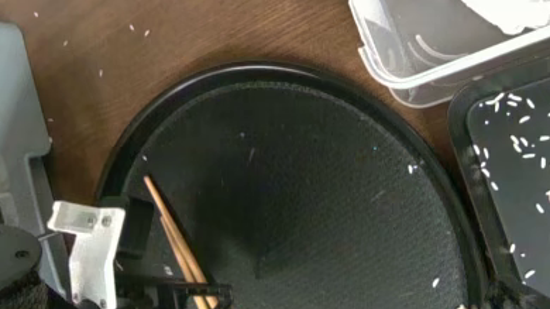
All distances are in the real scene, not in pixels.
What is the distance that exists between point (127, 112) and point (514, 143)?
34.4 centimetres

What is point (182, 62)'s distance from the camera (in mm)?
423

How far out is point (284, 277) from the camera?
1.259ft

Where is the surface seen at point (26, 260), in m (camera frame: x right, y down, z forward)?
(-0.135, 0.057, 0.246)

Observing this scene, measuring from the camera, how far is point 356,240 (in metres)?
0.35

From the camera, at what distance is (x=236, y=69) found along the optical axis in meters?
0.39

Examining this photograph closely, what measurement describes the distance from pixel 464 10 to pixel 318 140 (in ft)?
0.46

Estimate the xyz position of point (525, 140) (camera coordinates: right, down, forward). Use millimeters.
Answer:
(162, -9, 301)

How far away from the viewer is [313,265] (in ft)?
1.22

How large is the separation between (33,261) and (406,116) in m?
0.26

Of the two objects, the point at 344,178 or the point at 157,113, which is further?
the point at 157,113

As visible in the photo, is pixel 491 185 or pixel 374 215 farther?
pixel 374 215

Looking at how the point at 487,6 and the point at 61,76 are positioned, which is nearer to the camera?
the point at 487,6

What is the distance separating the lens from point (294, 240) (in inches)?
14.88

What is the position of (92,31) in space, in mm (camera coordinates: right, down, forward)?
(-195, -131, 474)

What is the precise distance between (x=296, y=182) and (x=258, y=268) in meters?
0.08

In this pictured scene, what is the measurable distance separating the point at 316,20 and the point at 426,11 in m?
0.09

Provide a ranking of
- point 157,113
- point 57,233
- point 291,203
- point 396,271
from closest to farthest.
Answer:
point 396,271
point 291,203
point 157,113
point 57,233

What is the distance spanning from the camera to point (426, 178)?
328 mm

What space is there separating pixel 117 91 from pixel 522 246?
379 millimetres

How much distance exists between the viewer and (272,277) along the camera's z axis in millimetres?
389

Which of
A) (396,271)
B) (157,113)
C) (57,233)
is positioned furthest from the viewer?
(57,233)

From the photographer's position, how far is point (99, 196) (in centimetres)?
45.4
